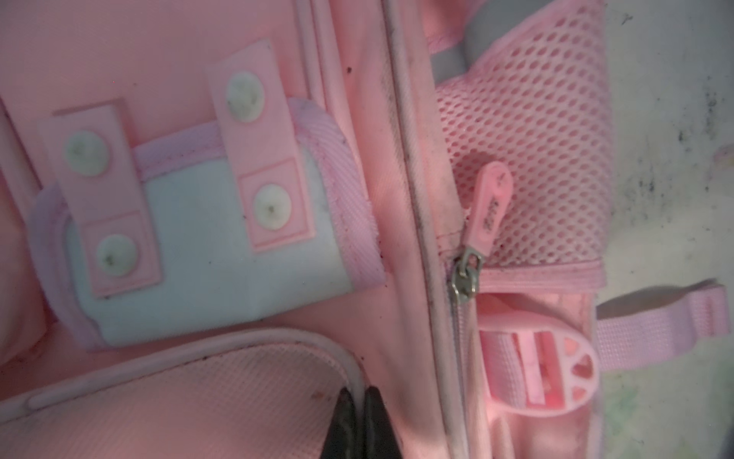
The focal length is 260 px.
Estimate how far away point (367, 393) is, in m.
0.083
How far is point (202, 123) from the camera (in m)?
0.084
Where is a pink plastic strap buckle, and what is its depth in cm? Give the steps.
Location: (85, 140)
Edge pixels: (70, 211), (141, 188)
Size in pixels = sqrt((141 - 70)^2 + (211 - 188)^2) = 75 px
Real size ≈ 2.4 cm
Distance from the camera = focal length * real size / size in pixels = 260 * 2.4 / 75 = 8.3 cm
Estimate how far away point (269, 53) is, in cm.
7.7
